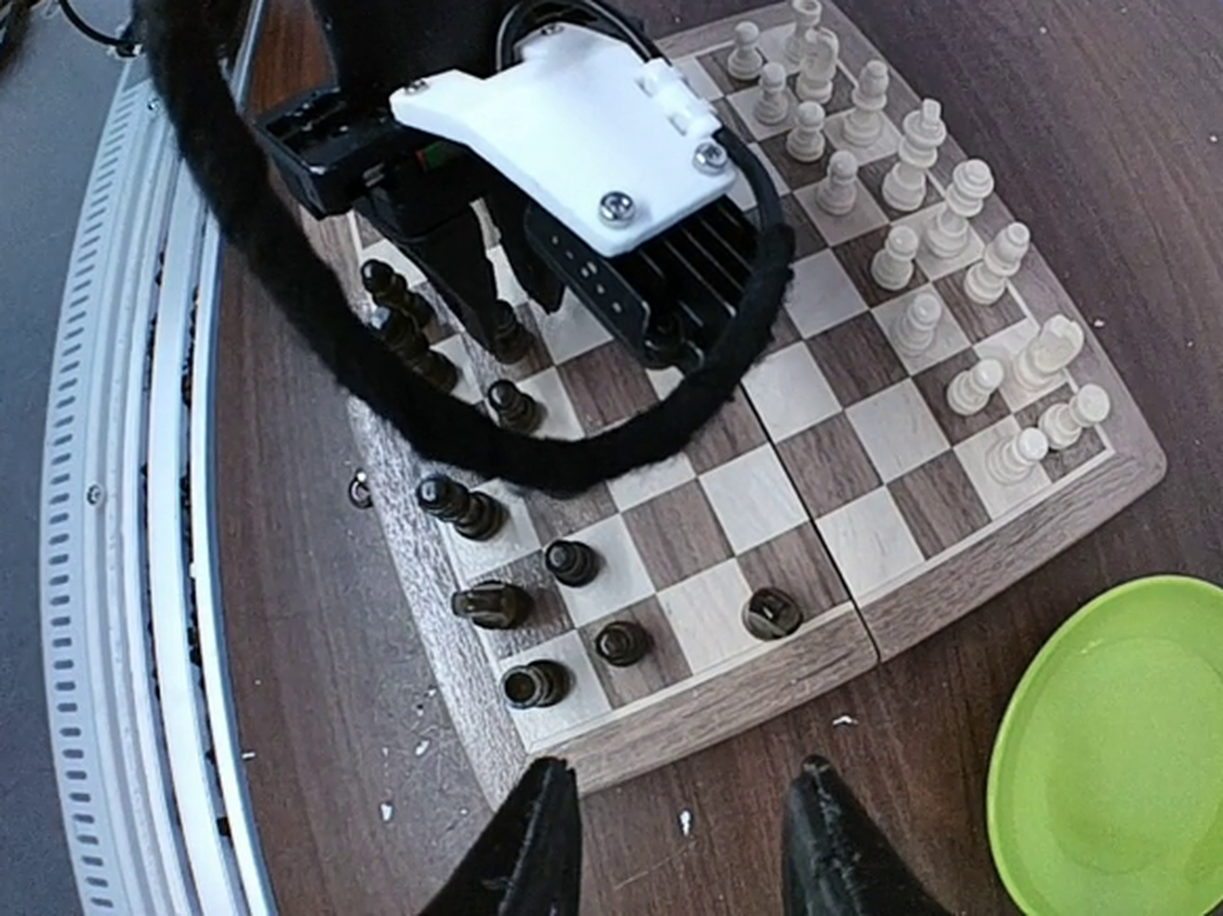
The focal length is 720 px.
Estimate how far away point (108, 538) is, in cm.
27.4
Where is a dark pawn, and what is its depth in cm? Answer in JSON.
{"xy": [569, 559], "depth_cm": 23.1}
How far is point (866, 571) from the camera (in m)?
0.232
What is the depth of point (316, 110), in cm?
16.8
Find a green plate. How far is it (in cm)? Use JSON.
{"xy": [1141, 767], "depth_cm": 21.5}
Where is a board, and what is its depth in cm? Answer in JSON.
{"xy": [836, 489], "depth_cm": 24.2}
